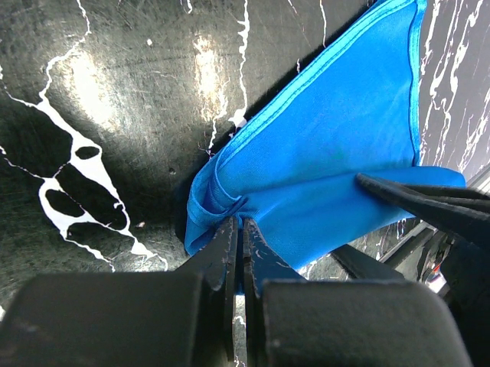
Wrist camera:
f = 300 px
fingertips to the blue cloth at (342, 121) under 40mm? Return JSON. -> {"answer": false}
